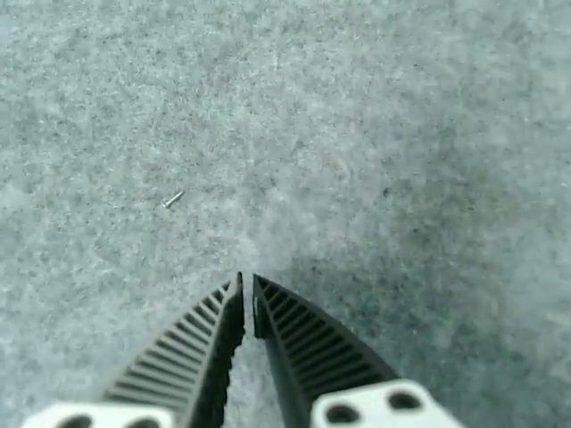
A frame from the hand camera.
proximity winner the spot at (550, 371) vs the spot at (129, 111) = The spot at (550, 371).
far object the spot at (238, 77) vs the spot at (520, 336) = The spot at (238, 77).
the spot at (72, 168) distance from viewpoint = 17 centimetres.
Euclidean the spot at (391, 63)–the spot at (550, 371) = 13 centimetres.
viewer distance to the spot at (536, 215) = 15 centimetres.
